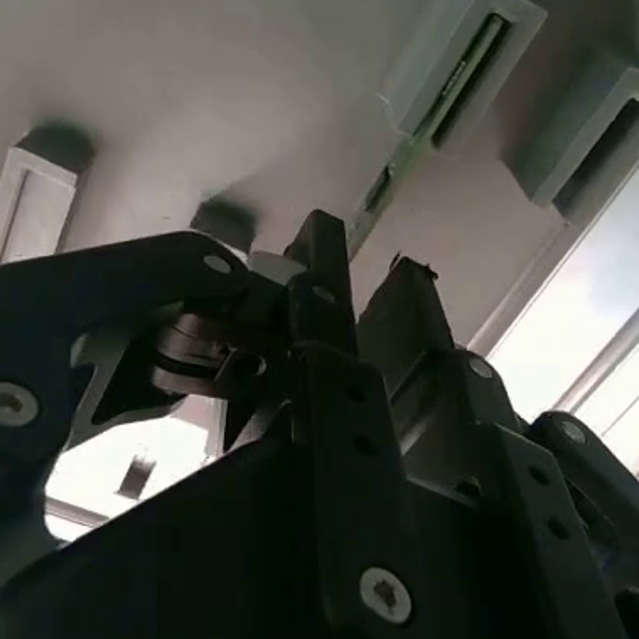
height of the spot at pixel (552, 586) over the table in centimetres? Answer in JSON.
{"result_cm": 12.4}
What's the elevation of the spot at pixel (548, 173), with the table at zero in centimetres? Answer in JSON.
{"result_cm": 2.5}
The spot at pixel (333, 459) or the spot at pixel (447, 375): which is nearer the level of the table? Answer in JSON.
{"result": "spot at pixel (447, 375)"}
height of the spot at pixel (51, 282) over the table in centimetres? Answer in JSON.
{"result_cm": 9.0}
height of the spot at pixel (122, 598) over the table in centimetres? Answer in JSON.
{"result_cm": 13.2}
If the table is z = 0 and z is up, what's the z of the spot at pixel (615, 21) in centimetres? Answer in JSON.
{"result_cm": 0.0}
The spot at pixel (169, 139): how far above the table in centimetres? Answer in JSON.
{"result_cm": 0.0}
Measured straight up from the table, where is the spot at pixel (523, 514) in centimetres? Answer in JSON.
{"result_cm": 11.2}
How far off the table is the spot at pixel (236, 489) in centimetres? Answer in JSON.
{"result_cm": 11.5}
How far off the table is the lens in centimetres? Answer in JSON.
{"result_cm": 17.0}
